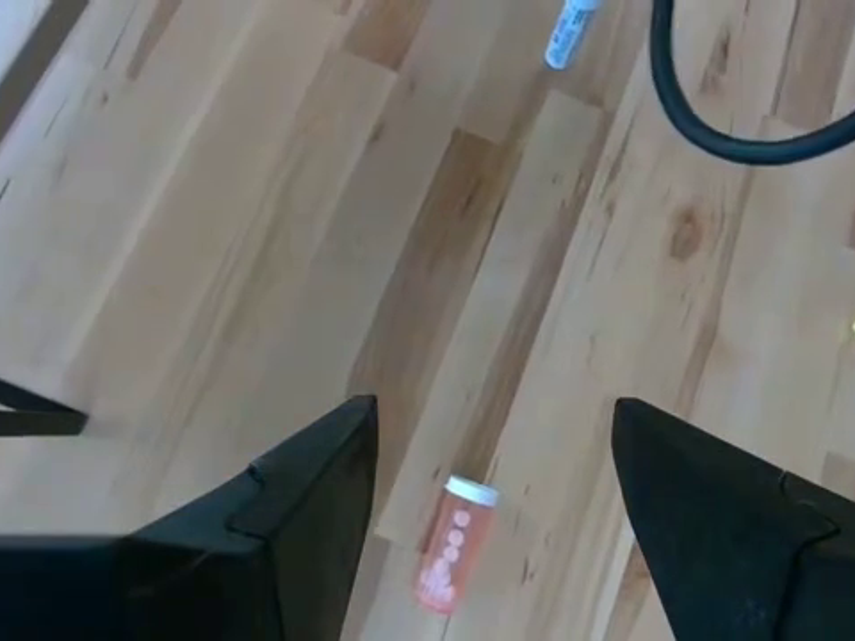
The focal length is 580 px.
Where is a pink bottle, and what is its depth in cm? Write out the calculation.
Location: (449, 538)
Endpoints: (427, 537), (478, 554)
Span in the image = √((478 - 427)² + (554 - 537)²) = 54 px
Actual span ≈ 2.8 cm
Depth = focal length × actual span / span in the image = 580 × 2.8 / 54 = 30.1 cm
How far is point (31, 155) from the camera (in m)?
0.315
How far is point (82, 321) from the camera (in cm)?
30.3
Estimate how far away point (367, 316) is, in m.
0.320
